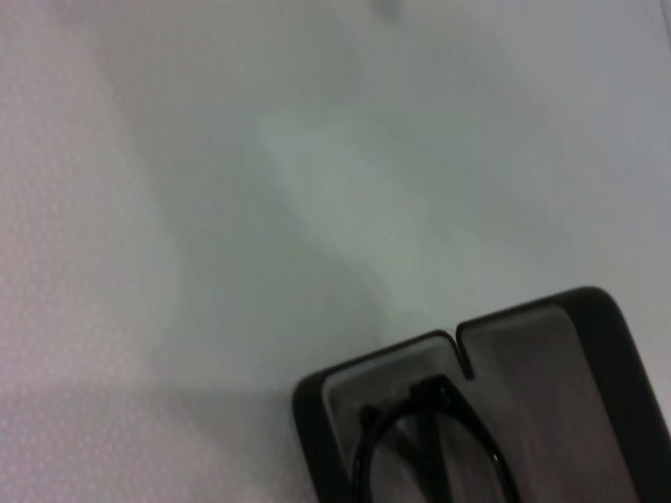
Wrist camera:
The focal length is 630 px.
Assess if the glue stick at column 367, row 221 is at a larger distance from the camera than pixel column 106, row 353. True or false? Can't see any glue stick
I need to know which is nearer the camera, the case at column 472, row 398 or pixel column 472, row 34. case at column 472, row 398
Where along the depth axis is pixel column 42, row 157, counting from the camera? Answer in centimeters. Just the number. 16
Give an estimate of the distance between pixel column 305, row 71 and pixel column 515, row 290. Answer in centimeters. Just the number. 13
